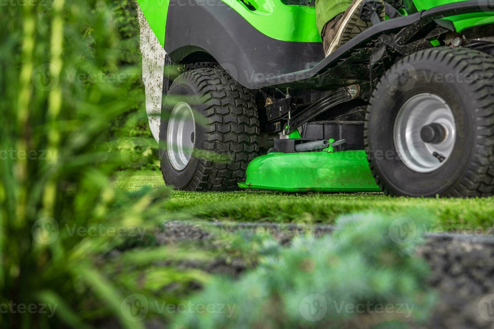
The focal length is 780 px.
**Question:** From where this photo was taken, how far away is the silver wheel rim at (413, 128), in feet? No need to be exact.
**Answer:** approximately 7ft

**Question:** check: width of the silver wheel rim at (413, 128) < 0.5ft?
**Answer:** no

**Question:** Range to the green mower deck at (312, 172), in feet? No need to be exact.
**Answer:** approximately 8ft

